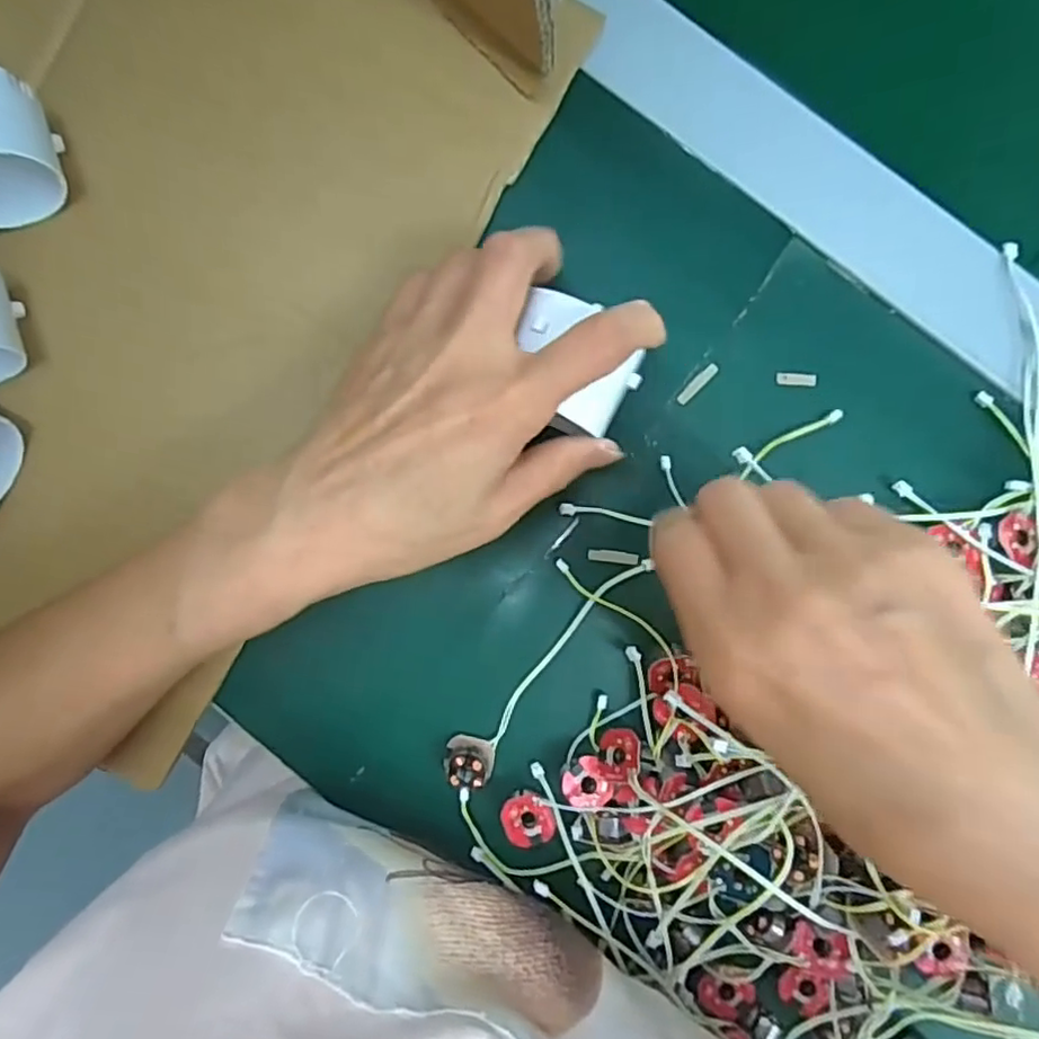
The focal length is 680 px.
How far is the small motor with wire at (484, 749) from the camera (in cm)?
27.0
